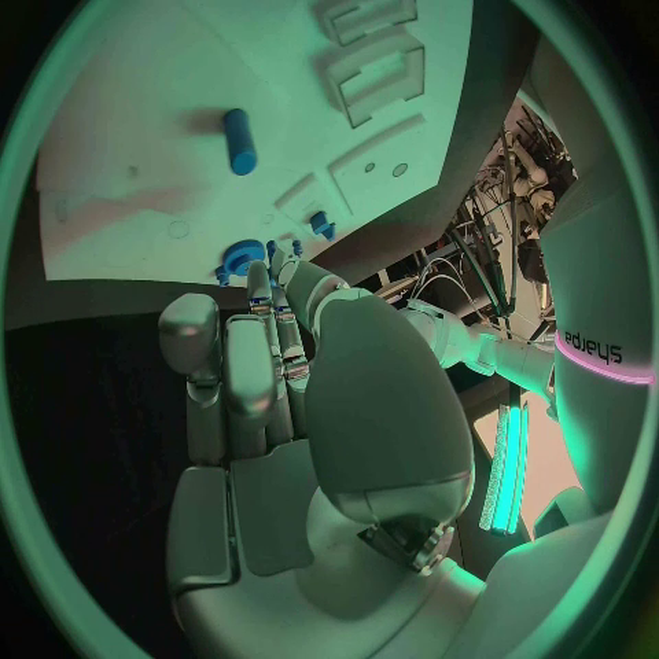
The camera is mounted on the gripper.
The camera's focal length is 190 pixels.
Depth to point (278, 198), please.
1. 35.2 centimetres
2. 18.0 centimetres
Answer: 2
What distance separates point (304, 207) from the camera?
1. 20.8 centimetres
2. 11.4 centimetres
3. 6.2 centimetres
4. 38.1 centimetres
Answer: 1
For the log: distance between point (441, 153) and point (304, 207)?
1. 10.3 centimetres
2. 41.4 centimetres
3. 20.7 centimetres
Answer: 3
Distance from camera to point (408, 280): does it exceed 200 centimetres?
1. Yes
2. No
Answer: 2
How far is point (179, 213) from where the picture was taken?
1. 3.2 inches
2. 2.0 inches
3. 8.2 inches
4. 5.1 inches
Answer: 4
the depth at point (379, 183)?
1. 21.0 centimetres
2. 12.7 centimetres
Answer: 1
